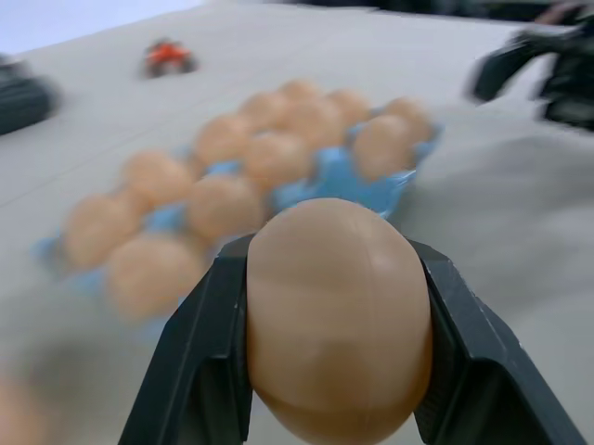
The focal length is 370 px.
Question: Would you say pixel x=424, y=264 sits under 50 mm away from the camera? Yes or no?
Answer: No.

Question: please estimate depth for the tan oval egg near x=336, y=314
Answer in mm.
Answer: Around 62 mm.

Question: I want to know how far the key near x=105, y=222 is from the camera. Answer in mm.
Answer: I can't answer that: there isn't a key in the photo.

